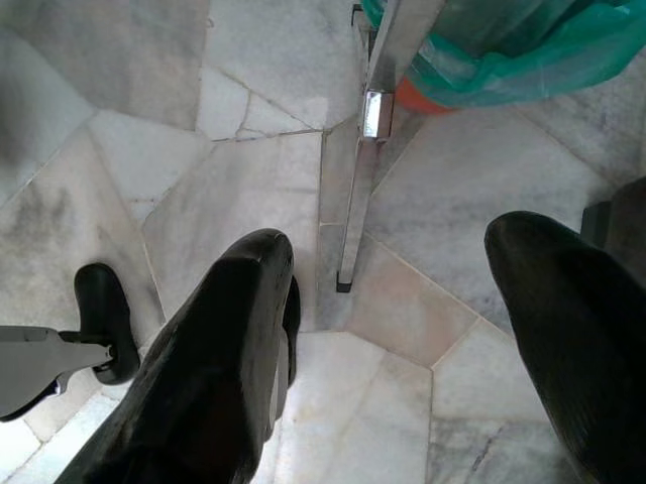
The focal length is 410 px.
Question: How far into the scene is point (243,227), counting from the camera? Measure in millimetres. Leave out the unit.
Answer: 638

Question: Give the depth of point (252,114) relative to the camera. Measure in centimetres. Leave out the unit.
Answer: 62.9

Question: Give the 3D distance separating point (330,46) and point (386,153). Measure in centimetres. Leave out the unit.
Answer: 18.4

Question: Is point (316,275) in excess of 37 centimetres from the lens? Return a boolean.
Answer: true

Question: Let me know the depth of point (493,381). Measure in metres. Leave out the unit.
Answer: 0.645

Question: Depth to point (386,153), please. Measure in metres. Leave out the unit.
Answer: 0.630

